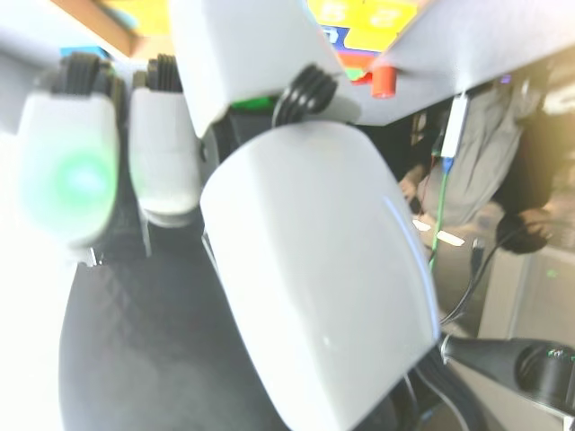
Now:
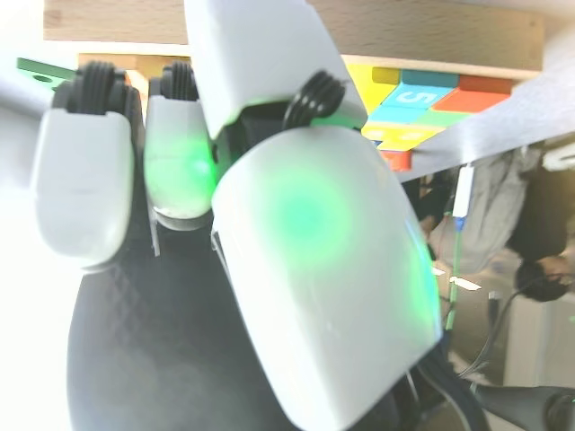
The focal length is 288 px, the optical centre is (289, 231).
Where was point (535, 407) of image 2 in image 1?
[508, 360]
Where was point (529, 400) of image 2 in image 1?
[503, 352]
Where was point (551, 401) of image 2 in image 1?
[524, 354]
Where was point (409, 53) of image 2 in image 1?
out of view
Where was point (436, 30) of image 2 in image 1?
out of view
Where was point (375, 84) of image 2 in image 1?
out of view
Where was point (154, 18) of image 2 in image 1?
out of view
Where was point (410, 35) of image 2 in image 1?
out of view
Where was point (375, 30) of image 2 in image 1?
out of view
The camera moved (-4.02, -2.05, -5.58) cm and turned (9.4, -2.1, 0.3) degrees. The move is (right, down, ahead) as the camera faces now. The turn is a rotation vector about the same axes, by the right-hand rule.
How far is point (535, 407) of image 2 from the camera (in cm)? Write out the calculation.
In image 1: (508, 360)
Lens distortion: too large to triangulate
Depth ≈ 43.4 cm
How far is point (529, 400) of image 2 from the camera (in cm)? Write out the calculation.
In image 1: (503, 352)
Lens distortion: too large to triangulate
Depth ≈ 44.7 cm
